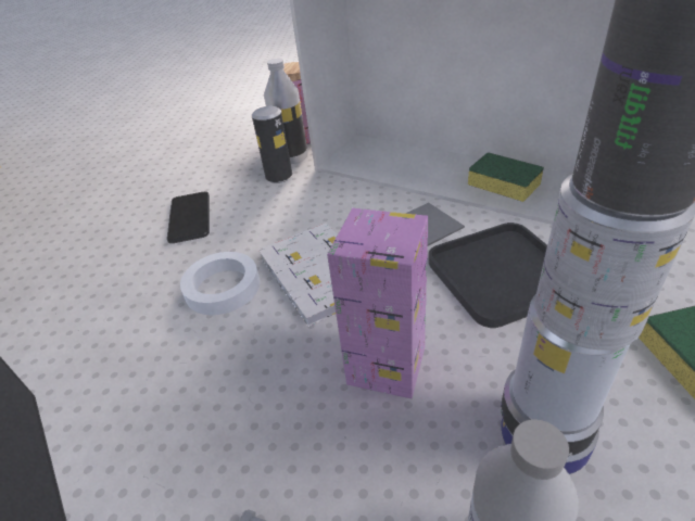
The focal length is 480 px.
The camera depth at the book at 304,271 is 0.678 metres.
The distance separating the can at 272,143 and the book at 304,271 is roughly 0.295 metres.
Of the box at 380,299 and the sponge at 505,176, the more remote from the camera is the sponge.
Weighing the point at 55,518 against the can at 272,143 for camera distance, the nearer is the point at 55,518.
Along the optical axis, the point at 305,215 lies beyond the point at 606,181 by 0.556 metres.
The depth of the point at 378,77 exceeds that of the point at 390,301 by 0.481 metres.
